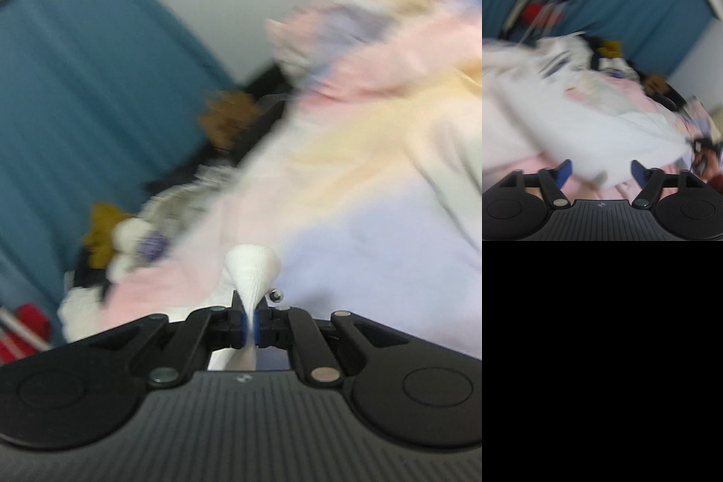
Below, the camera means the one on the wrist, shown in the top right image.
> Could you estimate how far point [684, 65] is from the camera?
1.59m
> Could you estimate how far point [595, 26] is from the camera?
1.16m
> Depth of point [574, 22] from the viewer?
1.06m
> Give me the depth of point [718, 81].
1.46m
> What is the direct line distance between point [684, 65] and point [718, 81]?
0.59m
> what depth is point [593, 15] at
1.08m
> Checking: how far is point [574, 22] from point [641, 67]?
0.98m
> Looking at this photo, what's the depth of point [686, 85]?
1.73m
